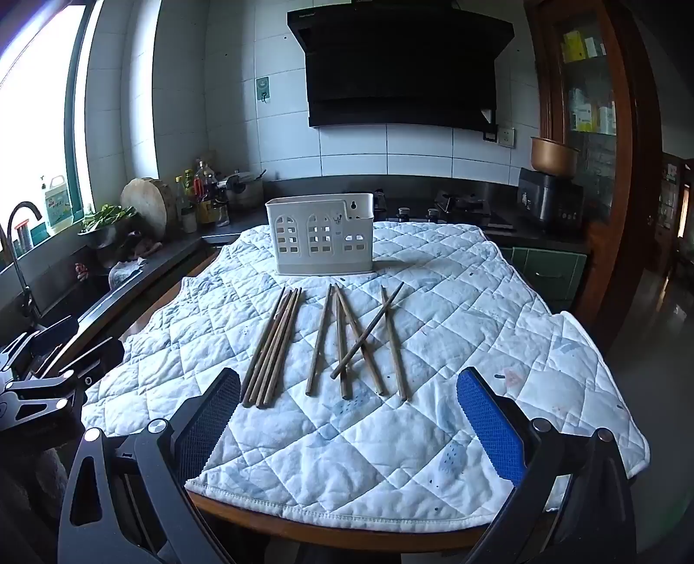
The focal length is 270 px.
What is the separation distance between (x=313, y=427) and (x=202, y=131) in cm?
155.6

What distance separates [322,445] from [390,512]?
0.291 feet

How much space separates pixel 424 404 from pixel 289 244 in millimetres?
364

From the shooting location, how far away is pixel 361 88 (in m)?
0.930

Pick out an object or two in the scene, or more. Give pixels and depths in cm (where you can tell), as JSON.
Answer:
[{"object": "range hood", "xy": [399, 65]}, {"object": "round wooden table", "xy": [347, 536]}, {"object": "white slotted utensil holder", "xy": [320, 234], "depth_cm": 46.9}, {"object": "dark kitchen counter", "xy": [434, 204]}, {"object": "quilted cloth", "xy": [456, 347], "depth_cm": 31.9}, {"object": "chopping board", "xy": [145, 204], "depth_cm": 80.2}]

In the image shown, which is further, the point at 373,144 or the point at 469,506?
the point at 373,144

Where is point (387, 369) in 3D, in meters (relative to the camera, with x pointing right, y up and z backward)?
(0.047, -0.085, -0.297)

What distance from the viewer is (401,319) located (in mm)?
379

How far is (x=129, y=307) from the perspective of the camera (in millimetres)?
569

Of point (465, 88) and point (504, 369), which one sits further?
point (465, 88)

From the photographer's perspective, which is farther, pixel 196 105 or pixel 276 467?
pixel 196 105

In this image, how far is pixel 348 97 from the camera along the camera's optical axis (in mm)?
962

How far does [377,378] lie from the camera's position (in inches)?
11.11

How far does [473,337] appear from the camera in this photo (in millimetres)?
333

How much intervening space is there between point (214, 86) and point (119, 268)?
1113 mm

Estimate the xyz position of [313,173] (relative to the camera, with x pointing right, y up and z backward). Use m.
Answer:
(-0.166, 0.622, -1.257)

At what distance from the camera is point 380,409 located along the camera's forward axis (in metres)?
0.250

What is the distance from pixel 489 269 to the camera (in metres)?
0.502
